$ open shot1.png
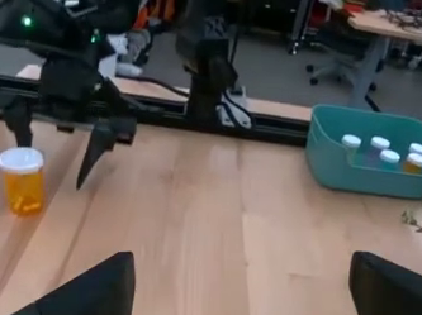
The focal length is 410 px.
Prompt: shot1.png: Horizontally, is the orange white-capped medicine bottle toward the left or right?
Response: left

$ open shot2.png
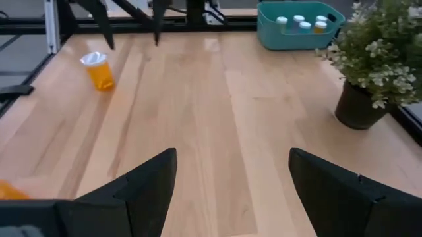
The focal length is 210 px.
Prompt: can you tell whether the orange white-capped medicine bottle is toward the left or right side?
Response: left

